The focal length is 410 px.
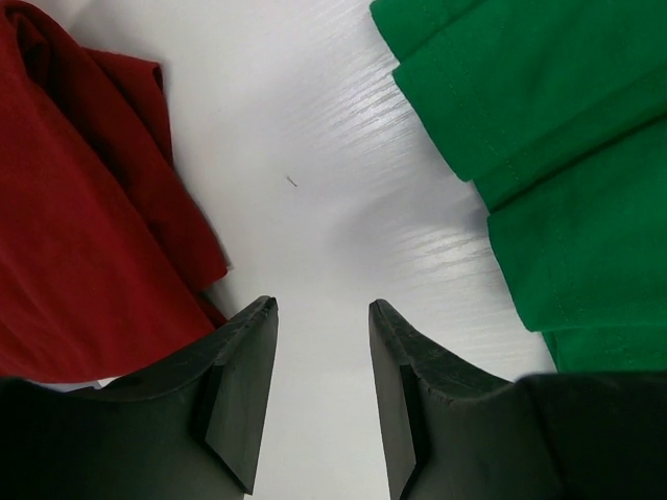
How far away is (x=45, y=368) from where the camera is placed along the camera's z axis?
0.814 feet

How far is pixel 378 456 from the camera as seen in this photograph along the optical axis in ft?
0.848

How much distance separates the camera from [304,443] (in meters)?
0.284

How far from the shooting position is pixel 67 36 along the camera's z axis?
0.168 metres

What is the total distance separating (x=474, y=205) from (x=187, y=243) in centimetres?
14.0

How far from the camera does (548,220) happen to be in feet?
0.446

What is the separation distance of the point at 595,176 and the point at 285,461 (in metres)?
0.281

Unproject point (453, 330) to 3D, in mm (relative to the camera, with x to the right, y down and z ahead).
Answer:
(57, 38, 192)

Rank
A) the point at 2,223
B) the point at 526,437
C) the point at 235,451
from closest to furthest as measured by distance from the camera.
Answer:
the point at 526,437, the point at 235,451, the point at 2,223

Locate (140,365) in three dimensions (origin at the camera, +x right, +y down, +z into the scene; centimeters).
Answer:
(-11.2, 6.7, 23.5)

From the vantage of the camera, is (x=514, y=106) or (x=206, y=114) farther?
(x=206, y=114)

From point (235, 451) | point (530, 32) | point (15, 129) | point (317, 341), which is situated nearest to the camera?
point (235, 451)

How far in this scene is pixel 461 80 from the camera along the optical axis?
0.127m

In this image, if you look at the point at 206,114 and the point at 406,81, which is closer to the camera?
the point at 406,81

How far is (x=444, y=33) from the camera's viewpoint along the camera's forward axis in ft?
0.410

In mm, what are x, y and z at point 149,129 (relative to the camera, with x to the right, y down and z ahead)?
(-87, -57, 194)

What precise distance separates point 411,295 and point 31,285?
0.614 feet

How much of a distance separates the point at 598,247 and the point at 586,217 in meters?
0.011

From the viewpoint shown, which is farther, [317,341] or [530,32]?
[317,341]

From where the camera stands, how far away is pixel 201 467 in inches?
2.76

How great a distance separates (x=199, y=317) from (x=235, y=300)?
0.026 meters

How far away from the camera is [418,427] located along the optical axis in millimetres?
61

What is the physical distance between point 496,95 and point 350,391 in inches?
7.03
